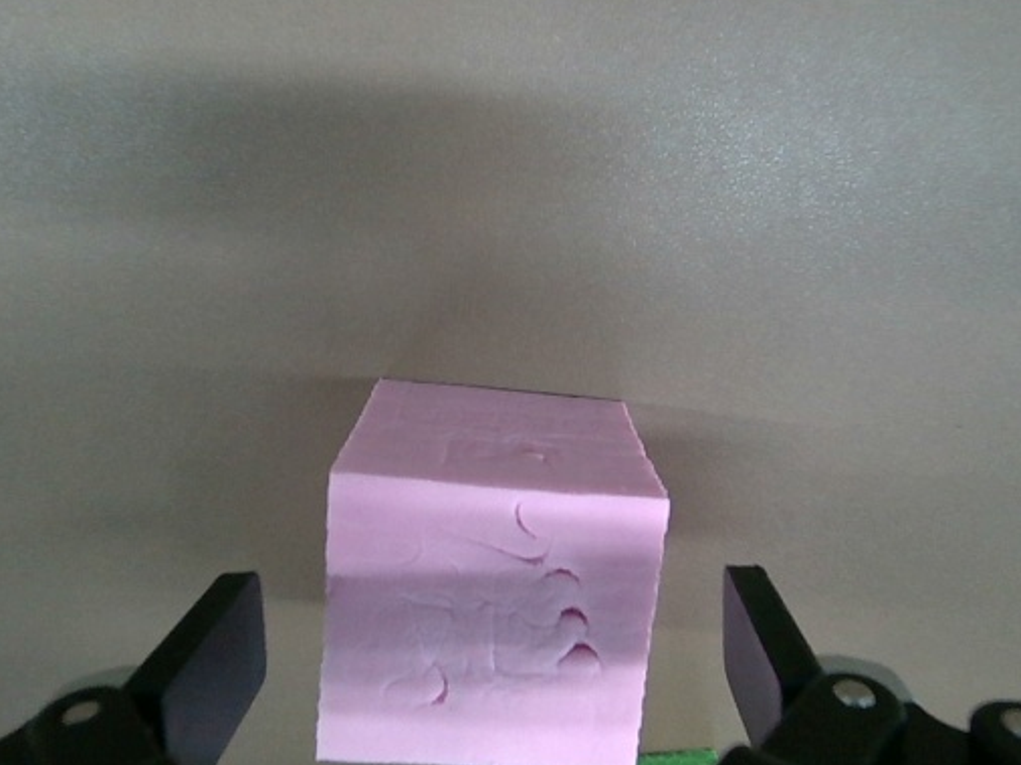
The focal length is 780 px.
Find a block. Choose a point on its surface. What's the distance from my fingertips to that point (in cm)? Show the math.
Where the fingertips would meet: pixel (494, 582), depth ≈ 16.4 cm
Block: pixel (497, 517), depth ≈ 13.6 cm
Forward = object depth − fingertip depth = 13.6 − 16.4 = -2.8 cm
Right of the fingertips ≈ 0.2 cm
Down from the fingertips ≈ -2.1 cm
Straight-line distance = √(forward² + right² + down²) = √((-2.8)² + 0.2² + (-2.1)²) = 3.5 cm
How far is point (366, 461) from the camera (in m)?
0.141
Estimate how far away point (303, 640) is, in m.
0.209
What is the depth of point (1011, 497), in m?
0.205
